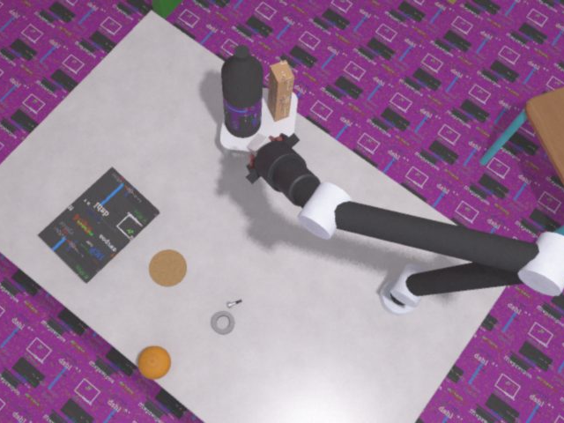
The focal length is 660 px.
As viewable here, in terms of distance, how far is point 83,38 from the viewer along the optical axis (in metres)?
2.65

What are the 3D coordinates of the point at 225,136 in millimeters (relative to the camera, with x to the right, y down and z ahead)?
(-135, -179, 1570)

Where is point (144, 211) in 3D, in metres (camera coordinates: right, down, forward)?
(-0.328, -0.001, 1.564)

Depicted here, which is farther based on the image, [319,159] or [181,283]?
[319,159]

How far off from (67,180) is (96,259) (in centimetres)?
22.5

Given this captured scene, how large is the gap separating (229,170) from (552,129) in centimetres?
109.9

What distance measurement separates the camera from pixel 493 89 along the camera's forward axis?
8.741 feet

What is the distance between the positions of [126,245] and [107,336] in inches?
8.48

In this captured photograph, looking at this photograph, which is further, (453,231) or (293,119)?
(293,119)

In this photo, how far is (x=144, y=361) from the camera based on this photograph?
1.42m

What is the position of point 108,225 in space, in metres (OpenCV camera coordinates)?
(-0.409, 0.032, 1.549)

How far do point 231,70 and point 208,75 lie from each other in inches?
15.70

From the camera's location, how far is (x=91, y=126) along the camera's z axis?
1.65m

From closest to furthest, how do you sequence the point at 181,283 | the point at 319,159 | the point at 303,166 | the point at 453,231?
the point at 453,231 → the point at 303,166 → the point at 181,283 → the point at 319,159

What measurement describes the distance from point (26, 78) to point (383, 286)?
176.7cm

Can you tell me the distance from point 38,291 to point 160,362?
1090mm

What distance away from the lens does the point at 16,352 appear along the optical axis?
7.395 ft

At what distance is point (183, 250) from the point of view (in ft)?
5.12

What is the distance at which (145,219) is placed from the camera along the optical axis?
5.109 ft

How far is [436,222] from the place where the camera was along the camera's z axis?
1.01 m

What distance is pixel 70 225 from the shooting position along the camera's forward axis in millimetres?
1544

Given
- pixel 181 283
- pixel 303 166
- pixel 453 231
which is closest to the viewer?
pixel 453 231

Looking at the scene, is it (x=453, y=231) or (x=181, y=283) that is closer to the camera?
(x=453, y=231)
